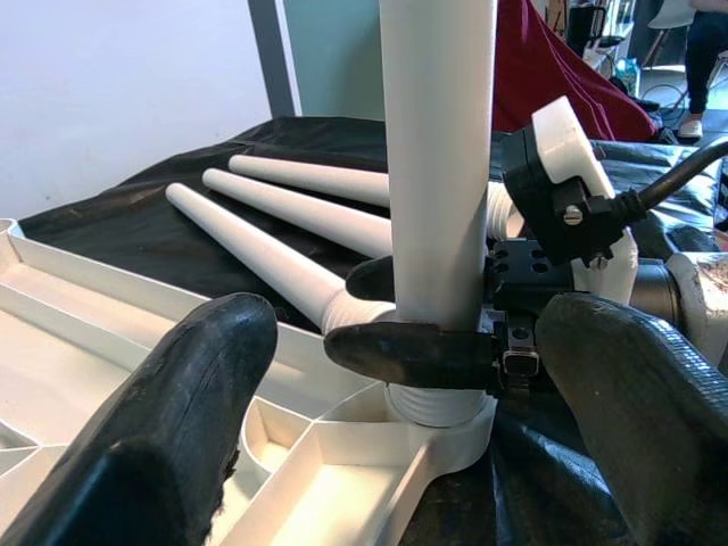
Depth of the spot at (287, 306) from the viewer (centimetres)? about 34.6 centimetres
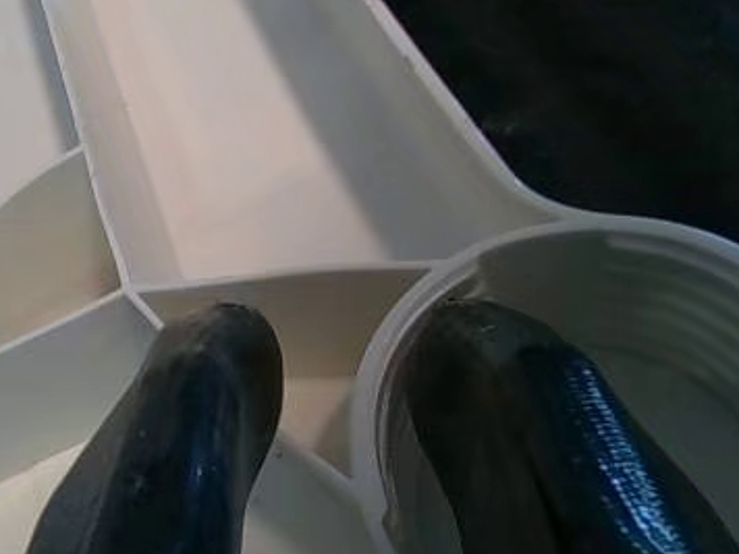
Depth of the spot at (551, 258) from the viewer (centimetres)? about 10.5 centimetres
